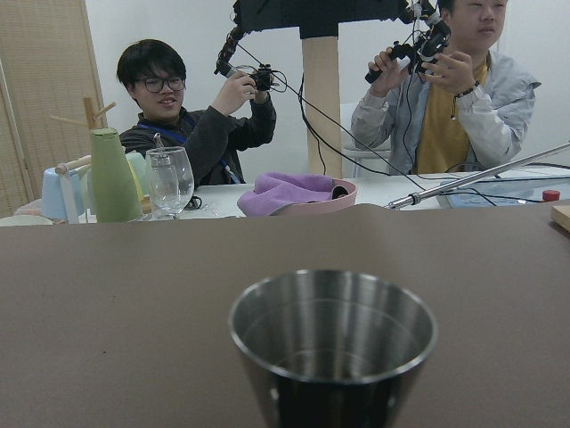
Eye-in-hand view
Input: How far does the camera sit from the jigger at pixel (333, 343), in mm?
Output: 224 mm.
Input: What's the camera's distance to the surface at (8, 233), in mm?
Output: 605 mm.
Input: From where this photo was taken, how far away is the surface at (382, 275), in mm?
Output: 388 mm.
